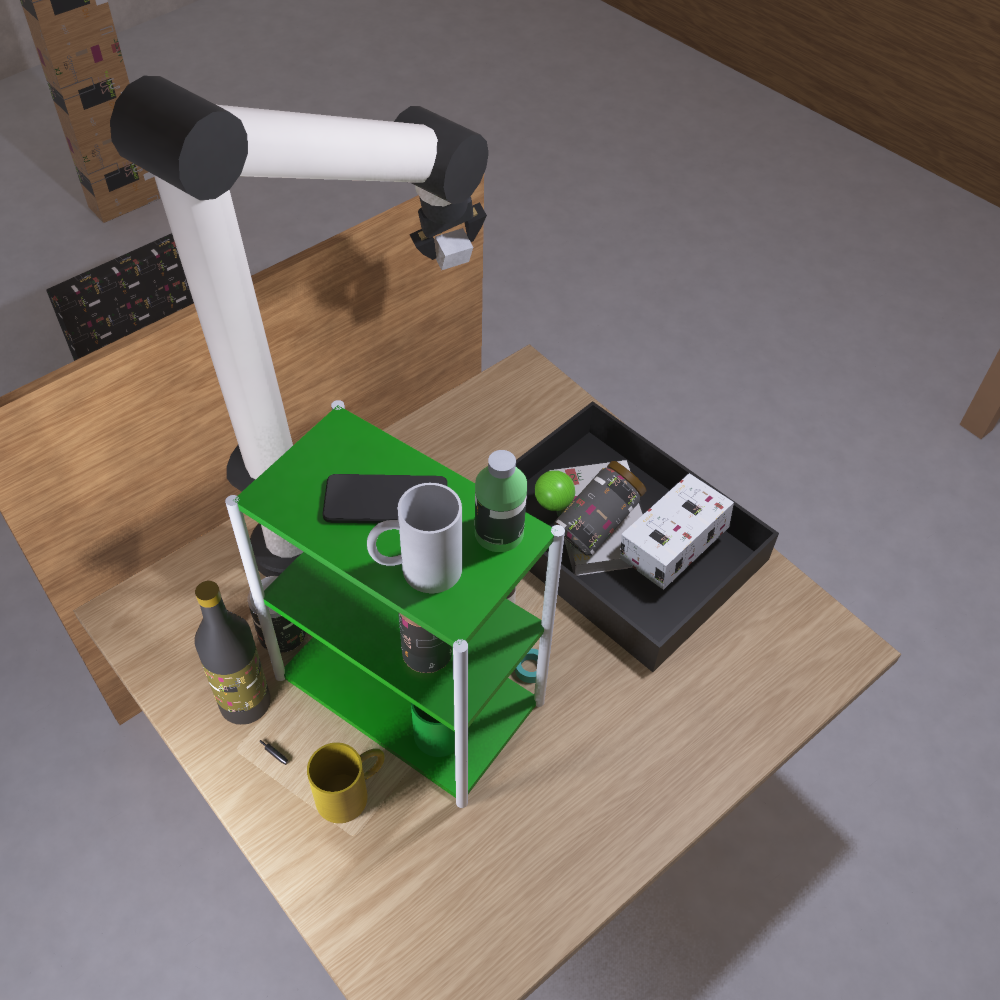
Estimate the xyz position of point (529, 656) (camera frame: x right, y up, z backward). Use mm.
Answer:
(45, -240, -1676)

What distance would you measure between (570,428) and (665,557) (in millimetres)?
335

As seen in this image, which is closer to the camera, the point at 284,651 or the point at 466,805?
the point at 466,805

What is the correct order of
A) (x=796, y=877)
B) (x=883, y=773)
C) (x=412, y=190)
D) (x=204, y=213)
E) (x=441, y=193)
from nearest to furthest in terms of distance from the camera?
(x=204, y=213) < (x=441, y=193) < (x=796, y=877) < (x=883, y=773) < (x=412, y=190)

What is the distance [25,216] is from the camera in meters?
3.297

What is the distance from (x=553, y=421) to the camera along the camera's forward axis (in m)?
1.987

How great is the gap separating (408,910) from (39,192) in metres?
2.757

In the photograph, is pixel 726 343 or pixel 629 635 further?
pixel 726 343

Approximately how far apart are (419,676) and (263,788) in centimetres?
32.3

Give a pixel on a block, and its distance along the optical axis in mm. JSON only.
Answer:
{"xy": [452, 249], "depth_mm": 1708}

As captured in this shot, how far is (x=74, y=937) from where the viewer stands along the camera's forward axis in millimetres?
2023

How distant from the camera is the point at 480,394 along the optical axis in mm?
2024

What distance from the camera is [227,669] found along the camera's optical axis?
1.477 m

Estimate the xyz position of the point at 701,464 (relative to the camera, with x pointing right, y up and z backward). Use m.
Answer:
(0.508, 0.090, -2.761)

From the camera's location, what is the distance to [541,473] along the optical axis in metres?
1.907

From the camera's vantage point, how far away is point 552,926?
1439mm

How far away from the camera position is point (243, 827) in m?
1.511

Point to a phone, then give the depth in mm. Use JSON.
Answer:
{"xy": [368, 496], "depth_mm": 1312}

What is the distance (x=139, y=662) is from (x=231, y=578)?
0.194 m
